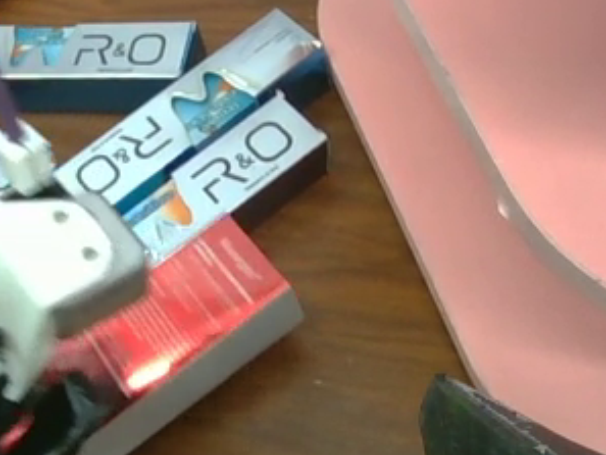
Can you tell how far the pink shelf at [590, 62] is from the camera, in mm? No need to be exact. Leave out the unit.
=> 293
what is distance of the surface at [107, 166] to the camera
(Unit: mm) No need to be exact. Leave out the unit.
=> 486
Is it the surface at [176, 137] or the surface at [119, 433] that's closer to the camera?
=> surface at [119, 433]
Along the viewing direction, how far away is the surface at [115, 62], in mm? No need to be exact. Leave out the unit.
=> 524
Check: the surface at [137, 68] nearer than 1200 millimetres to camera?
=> yes
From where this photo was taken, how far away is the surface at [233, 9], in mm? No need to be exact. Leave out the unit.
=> 589
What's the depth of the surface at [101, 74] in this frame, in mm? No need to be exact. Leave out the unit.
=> 521
